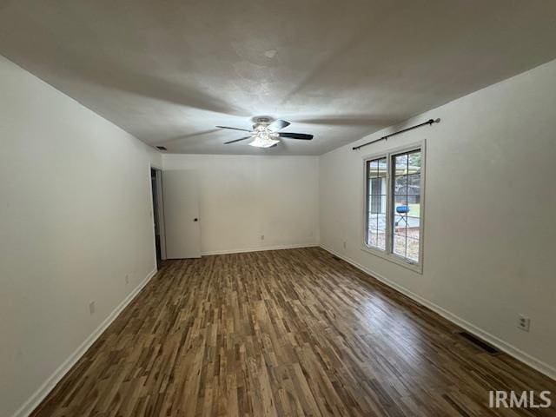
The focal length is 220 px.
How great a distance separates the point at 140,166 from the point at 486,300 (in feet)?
15.6

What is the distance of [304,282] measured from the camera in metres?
3.53

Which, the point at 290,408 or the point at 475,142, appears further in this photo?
the point at 475,142

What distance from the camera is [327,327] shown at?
234 centimetres

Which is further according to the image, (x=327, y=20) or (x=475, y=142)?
(x=475, y=142)

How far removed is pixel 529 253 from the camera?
1.81 m

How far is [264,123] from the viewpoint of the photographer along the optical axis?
8.84 ft

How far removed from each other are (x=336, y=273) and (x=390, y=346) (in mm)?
1853

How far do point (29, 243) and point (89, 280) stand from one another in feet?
2.62

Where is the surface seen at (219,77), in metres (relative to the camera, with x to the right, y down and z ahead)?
(-0.46, -1.03, 1.74)

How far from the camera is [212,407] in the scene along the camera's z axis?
1495 millimetres

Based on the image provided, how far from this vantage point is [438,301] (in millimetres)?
2578

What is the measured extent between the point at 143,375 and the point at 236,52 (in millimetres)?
2509

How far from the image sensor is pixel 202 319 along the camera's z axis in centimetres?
257

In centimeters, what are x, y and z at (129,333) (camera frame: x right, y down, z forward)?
(-157, 131, 233)

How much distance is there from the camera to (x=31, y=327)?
5.02 feet

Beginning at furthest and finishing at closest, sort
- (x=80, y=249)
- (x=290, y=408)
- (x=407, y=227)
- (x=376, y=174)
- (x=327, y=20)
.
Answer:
(x=376, y=174) → (x=407, y=227) → (x=80, y=249) → (x=290, y=408) → (x=327, y=20)

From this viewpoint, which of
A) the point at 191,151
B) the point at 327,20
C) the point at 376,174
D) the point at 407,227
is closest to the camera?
the point at 327,20

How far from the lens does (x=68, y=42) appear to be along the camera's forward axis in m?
1.31

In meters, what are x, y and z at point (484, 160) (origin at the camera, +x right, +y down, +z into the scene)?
(1.95, -0.46, 2.09)

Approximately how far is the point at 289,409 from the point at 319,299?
1.58 m

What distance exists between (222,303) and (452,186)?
10.0 feet

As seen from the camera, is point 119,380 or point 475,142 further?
point 475,142
